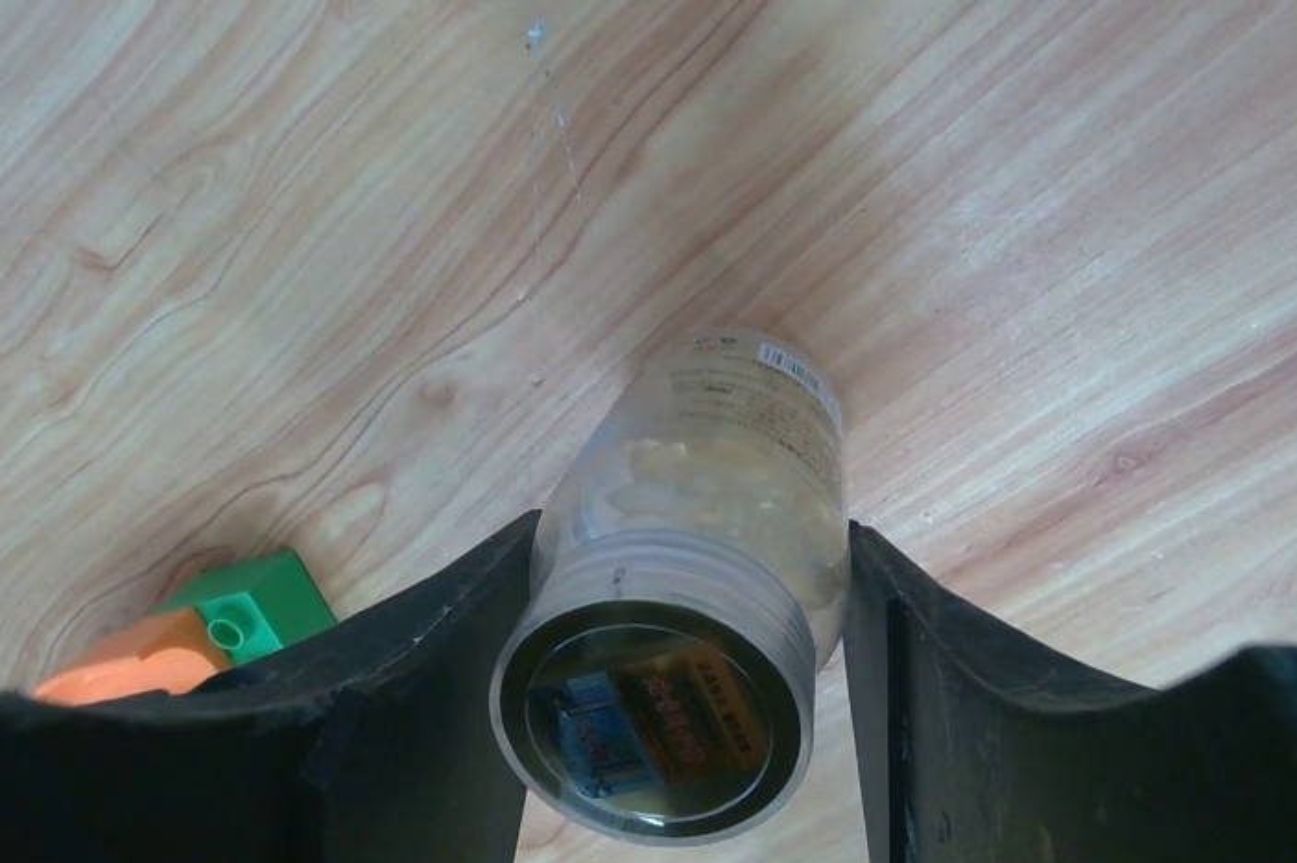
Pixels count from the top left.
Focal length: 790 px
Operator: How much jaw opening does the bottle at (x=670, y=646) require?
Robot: 4.8 cm
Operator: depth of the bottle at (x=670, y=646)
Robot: 9.4 cm
